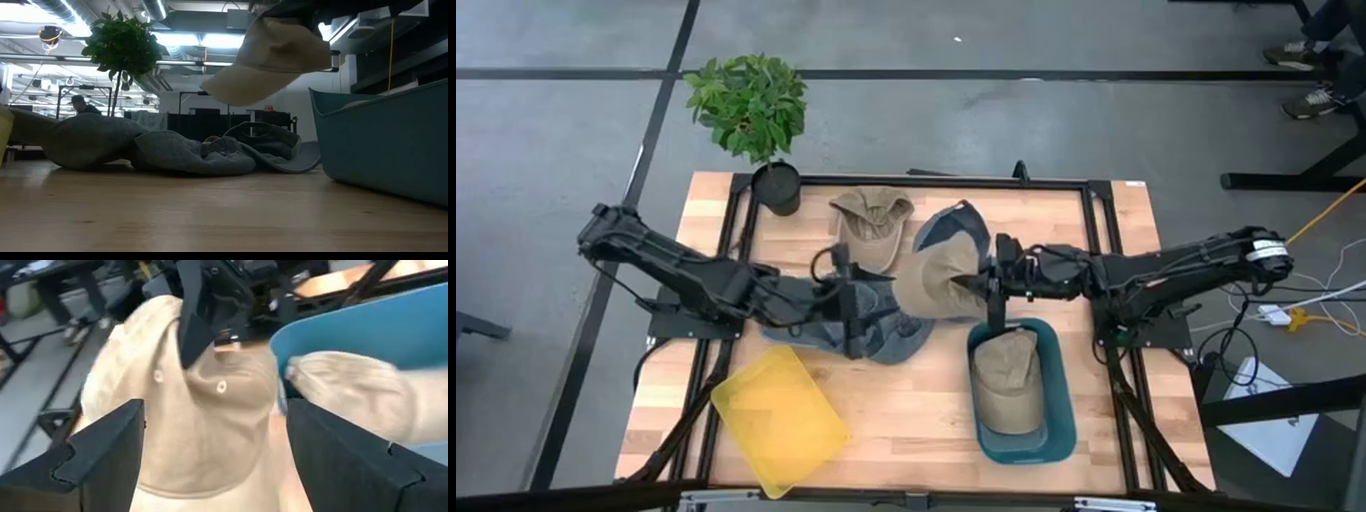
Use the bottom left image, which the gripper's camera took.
Input: Estimate how far the tan hat seen at 184,428 sits to the left or right of the gripper tips.
Output: That's 12 mm left.
Input: How much should the hand move up or down, in its own frame, to line up with the tan hat seen at 184,428?
Output: You need 61 mm down.
Input: What's the remaining forward stroke to the tan hat seen at 184,428?
Output: Around 90 mm to go.
